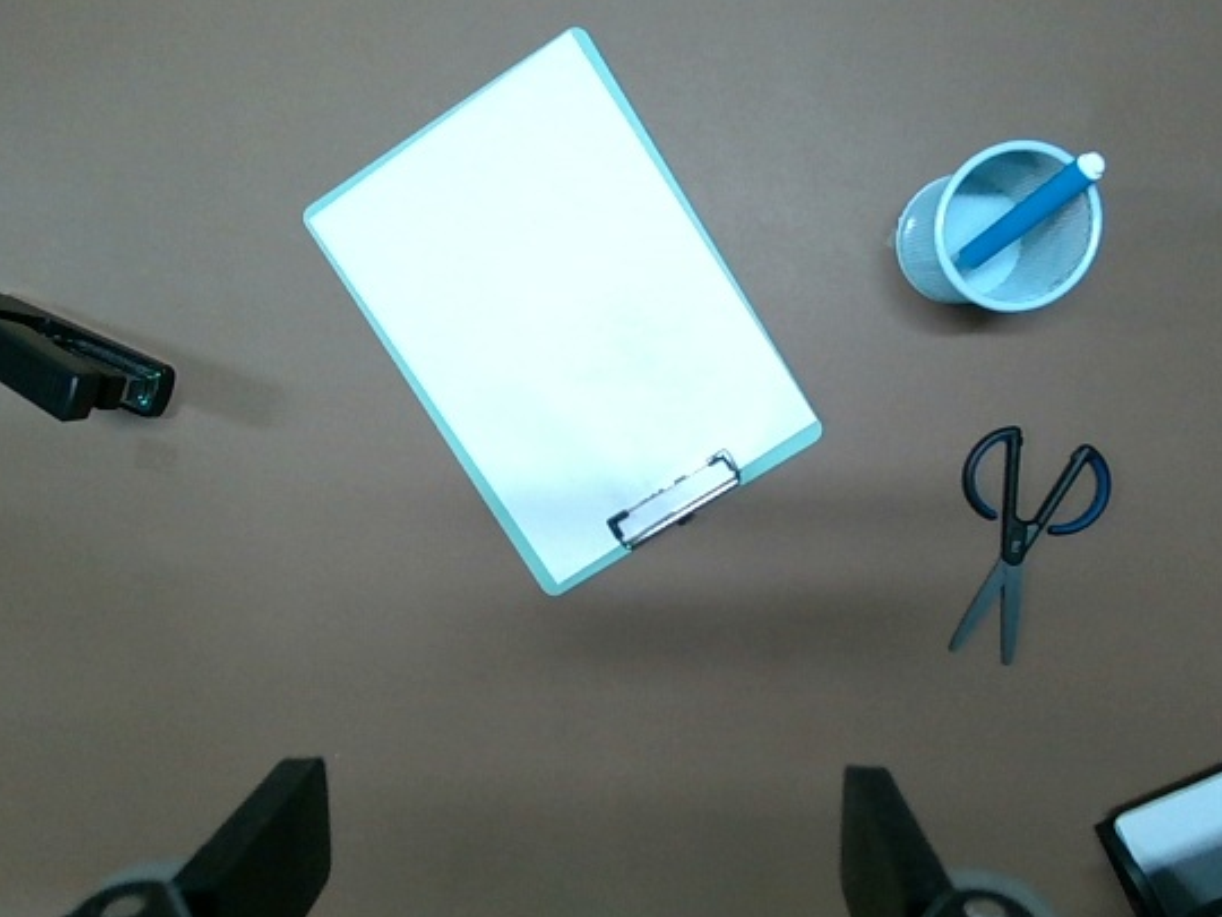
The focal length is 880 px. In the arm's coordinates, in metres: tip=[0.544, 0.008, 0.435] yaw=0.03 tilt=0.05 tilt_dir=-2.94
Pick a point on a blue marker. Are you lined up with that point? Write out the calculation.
Blue marker: at (1076, 180)
Where the gripper would land: (659, 476)
Error right in the picture ≈ 0.222 m
Error up in the picture ≈ 0.168 m
Picture right, in the arm's axes = (cos(yaw), sin(yaw)) = (cos(0.03), sin(0.03)) = (1.000, 0.030)
Picture up, in the arm's axes = (-sin(yaw), cos(yaw)) = (-0.030, 1.000)
Move = error right × picture right + error up × picture up = 0.222 × (1.000, 0.030) + 0.168 × (-0.030, 1.000) = (0.217, 0.175) m
Target = tip + move = (0.544, 0.008) + (0.217, 0.175) = (0.761, 0.183) m
Length of the move = √(0.217² + 0.175²) = 0.279 m
Lined up (within 0.02 m)? 0.279 ≥ 0.02, so no
